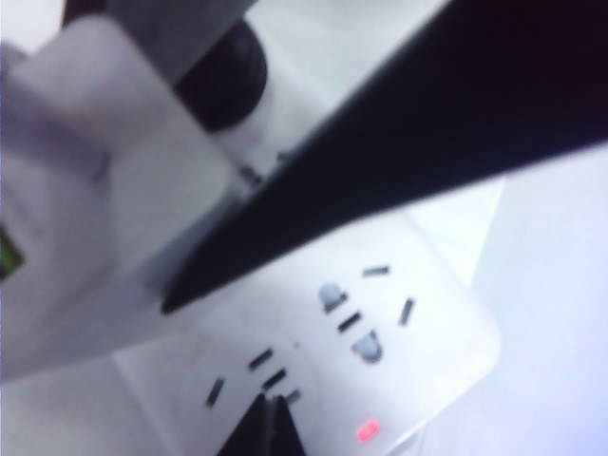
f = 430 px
If the robot picked up the red light and carried it over to the socket, would it move up or down in the image?
1) down
2) up
Answer: 2
Which lateral side of the fingertips, as seen in the photo, is the red light on?
1) left
2) right
Answer: 2
Hey, the gripper's getting a bit close to the socket — which way should it scoot sideways to line up?
1) left
2) right
Answer: 2
